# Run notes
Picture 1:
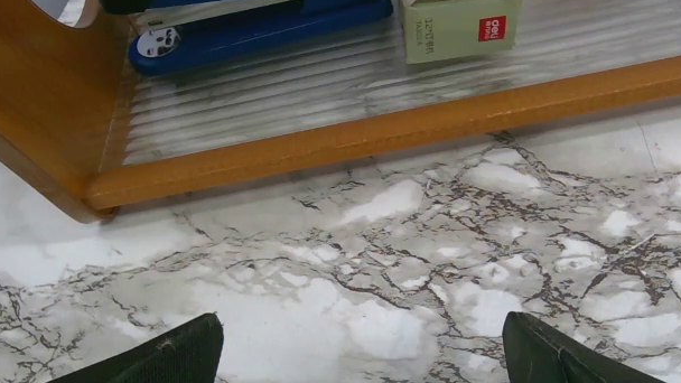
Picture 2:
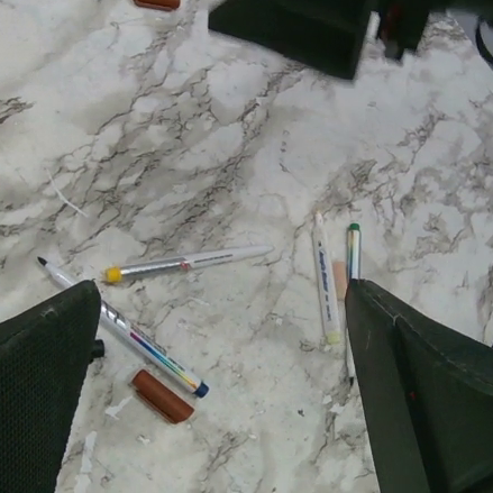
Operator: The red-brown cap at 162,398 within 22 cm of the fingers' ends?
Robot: yes
